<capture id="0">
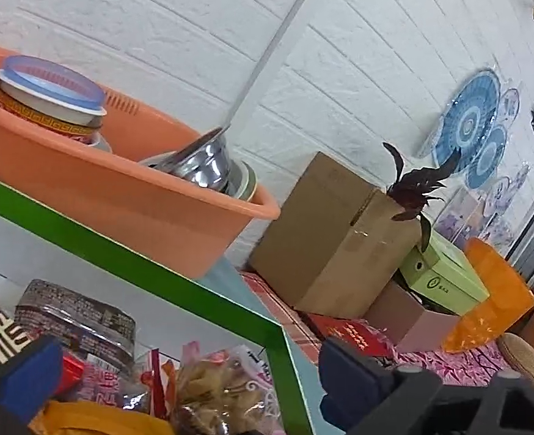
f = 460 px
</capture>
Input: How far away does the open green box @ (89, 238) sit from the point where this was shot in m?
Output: 0.289
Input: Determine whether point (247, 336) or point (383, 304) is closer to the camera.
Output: point (247, 336)
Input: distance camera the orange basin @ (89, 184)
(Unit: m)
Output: 0.298
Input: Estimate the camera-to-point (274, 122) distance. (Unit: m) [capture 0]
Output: 0.720
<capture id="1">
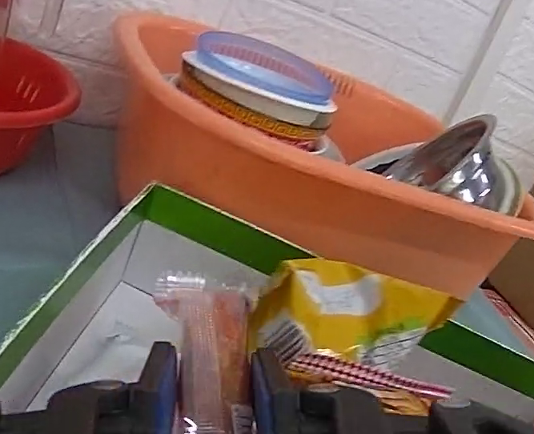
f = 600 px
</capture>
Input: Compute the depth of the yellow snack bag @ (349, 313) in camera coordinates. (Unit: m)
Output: 0.242
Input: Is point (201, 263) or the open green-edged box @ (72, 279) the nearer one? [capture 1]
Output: open green-edged box @ (72, 279)
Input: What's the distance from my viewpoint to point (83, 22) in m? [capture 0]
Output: 0.463
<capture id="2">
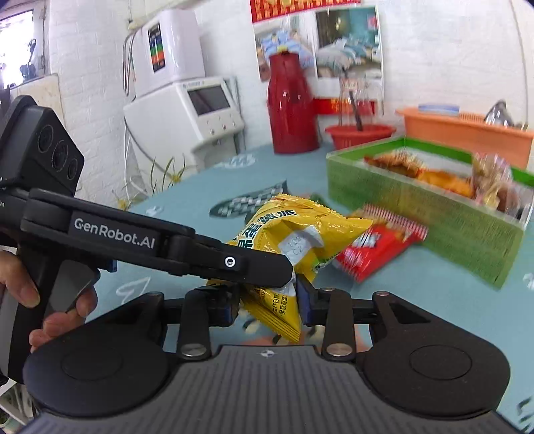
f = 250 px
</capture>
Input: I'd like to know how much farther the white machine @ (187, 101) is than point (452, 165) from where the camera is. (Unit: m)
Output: 0.332
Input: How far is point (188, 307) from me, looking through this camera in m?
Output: 0.077
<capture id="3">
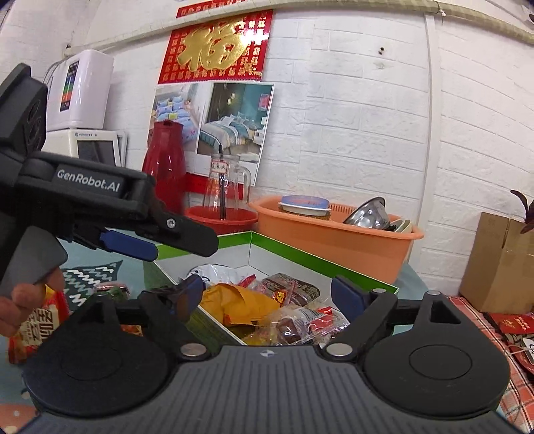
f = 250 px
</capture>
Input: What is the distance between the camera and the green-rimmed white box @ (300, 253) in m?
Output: 0.375
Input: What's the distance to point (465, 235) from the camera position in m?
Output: 0.544
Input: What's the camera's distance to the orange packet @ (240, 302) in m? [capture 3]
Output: 0.217
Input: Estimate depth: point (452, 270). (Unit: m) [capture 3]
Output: 0.570
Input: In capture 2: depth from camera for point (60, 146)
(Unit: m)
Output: 0.116
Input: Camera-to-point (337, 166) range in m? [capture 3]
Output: 0.611
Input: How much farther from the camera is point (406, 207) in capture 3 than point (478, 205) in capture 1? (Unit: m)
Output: 0.211
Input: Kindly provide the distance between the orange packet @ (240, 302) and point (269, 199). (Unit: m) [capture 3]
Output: 0.355
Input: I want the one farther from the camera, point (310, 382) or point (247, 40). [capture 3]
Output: point (247, 40)
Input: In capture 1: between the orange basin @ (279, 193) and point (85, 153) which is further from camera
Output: point (85, 153)
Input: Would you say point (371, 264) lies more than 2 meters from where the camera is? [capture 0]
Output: Nope.
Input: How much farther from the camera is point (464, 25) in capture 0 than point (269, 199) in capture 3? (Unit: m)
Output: 0.325
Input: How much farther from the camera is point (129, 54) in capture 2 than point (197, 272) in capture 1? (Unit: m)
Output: 0.358
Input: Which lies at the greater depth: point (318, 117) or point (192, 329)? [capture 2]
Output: point (318, 117)
